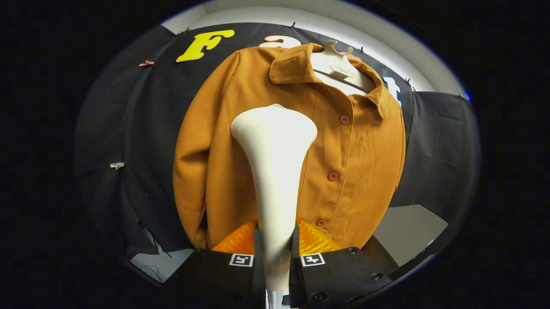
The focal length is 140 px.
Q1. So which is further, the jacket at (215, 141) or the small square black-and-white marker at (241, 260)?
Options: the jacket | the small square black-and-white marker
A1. the jacket

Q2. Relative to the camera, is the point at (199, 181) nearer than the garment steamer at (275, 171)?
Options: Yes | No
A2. No

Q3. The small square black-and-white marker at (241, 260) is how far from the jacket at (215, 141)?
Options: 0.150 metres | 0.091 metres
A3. 0.150 metres

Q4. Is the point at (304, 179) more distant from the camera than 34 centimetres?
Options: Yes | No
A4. No

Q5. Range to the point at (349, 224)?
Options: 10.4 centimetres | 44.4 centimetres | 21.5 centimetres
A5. 21.5 centimetres

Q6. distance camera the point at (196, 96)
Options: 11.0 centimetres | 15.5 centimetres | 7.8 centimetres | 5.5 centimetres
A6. 15.5 centimetres

